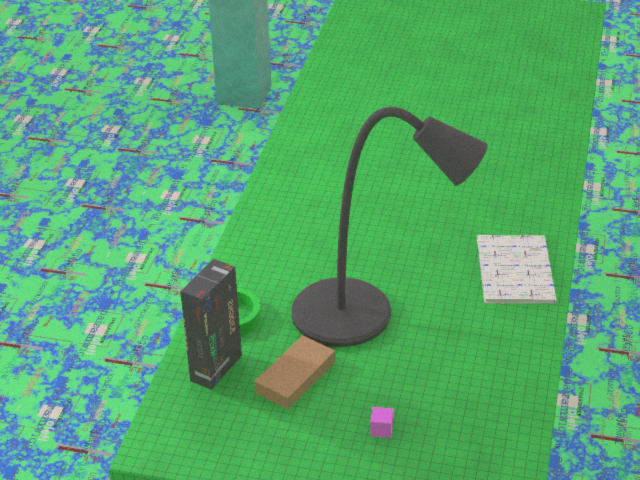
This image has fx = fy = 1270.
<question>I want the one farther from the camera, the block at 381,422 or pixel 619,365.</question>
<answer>Farther: pixel 619,365</answer>
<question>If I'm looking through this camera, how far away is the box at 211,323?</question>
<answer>Close to 1.9 m.</answer>
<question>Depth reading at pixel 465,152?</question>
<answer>It's about 1.8 m away.</answer>
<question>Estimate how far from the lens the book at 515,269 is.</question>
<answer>About 2.1 m.</answer>
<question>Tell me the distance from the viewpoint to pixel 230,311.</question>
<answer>It's 1.9 m away.</answer>
